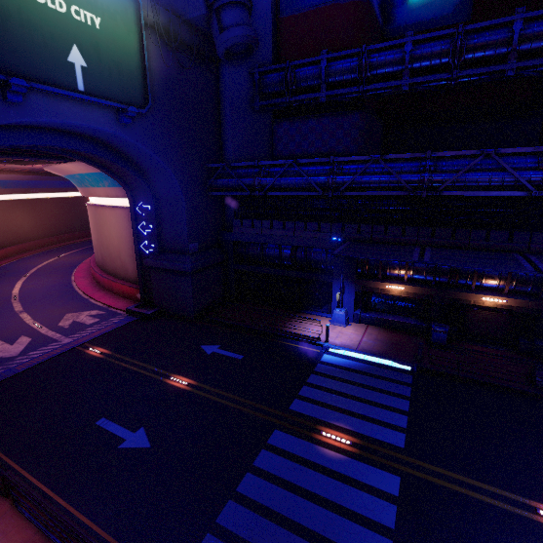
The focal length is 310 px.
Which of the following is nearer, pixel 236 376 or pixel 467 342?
pixel 236 376

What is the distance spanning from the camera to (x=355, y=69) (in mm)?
19576

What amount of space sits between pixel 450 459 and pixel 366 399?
3.73 metres

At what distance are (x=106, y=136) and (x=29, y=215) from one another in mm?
41489

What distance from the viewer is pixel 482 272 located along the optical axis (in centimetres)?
1757

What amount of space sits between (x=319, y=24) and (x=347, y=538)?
27.6 m

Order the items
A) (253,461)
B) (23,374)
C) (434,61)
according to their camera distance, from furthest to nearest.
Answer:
(434,61)
(23,374)
(253,461)

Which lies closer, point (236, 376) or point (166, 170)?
point (236, 376)

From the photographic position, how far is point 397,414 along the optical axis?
13248 mm

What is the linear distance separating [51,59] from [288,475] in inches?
705

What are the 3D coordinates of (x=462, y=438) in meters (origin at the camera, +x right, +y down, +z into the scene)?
(7.17, 6.27, 12.07)

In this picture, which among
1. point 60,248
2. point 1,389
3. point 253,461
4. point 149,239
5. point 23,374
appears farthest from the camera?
point 60,248

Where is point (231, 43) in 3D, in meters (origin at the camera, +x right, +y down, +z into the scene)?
(-2.34, -13.20, 17.70)

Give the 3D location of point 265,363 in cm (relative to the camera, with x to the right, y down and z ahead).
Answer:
(-35, 494, 1698)

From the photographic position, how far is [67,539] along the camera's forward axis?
839 centimetres

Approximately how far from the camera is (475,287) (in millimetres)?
18832

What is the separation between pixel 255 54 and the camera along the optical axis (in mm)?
22228

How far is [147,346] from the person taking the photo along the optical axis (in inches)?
737

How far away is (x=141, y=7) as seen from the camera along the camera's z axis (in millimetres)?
15189

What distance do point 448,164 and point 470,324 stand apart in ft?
30.8

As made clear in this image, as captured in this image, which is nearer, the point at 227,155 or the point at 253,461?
the point at 253,461

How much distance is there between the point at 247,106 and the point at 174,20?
6911 mm

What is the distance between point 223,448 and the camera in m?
11.5
